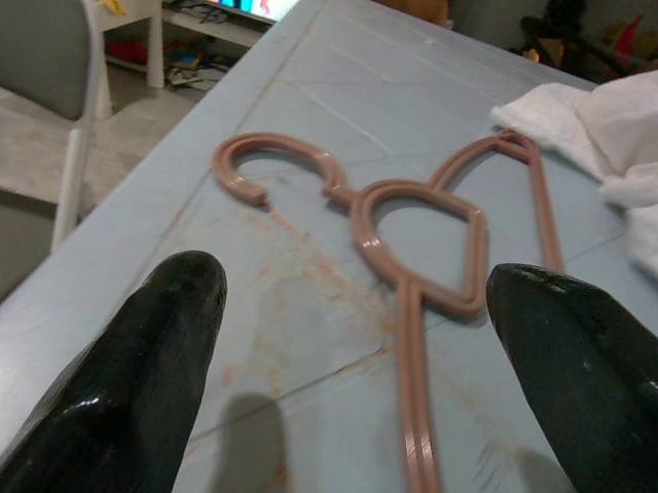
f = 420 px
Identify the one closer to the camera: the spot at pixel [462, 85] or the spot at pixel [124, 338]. the spot at pixel [124, 338]
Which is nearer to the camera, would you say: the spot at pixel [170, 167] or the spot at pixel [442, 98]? the spot at pixel [170, 167]
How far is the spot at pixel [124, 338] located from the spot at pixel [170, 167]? ~0.134 meters
